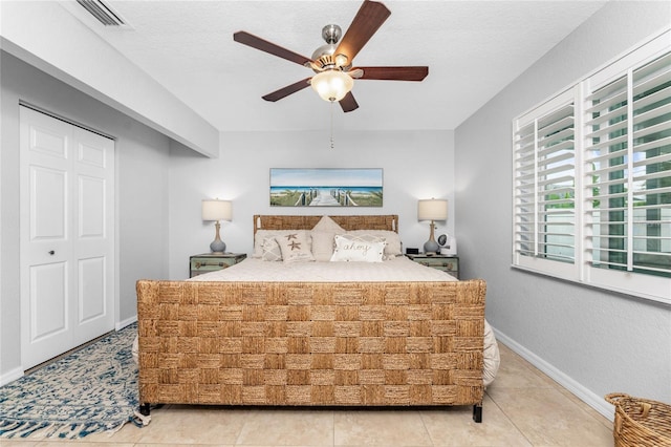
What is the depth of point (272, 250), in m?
3.678
